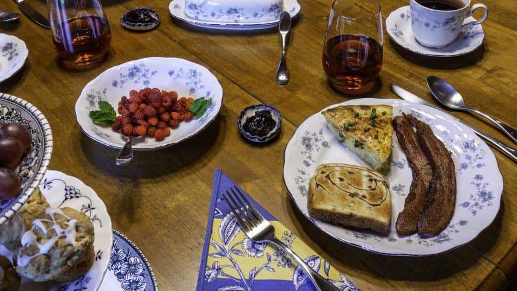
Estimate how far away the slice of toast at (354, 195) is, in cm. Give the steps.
Edges: (306, 199), (391, 199)
Actual size ≈ 12.1 cm
Size in pixels = 391 - 306 = 85 px
Focal length ≈ 530 px
Depth = focal length × actual size / size in pixels = 530 × 12.1 / 85 = 75.4 cm
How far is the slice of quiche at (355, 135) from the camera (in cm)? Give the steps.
Edges: (321, 112), (393, 112)
Actual size ≈ 11.8 cm
Size in pixels = 393 - 321 = 72 px
Depth = focal length × actual size / size in pixels = 530 × 11.8 / 72 = 86.9 cm
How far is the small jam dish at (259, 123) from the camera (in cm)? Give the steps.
Edges: (236, 123), (281, 123)
Actual size ≈ 7.8 cm
Size in pixels = 281 - 236 = 45 px
Depth = focal length × actual size / size in pixels = 530 × 7.8 / 45 = 91.9 cm
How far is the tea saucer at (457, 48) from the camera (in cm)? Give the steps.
Edges: (385, 25), (483, 43)
Actual size ≈ 20.8 cm
Size in pixels = √((483 - 385)² + (43 - 25)²) = 100 px
Depth = focal length × actual size / size in pixels = 530 × 20.8 / 100 = 110.2 cm
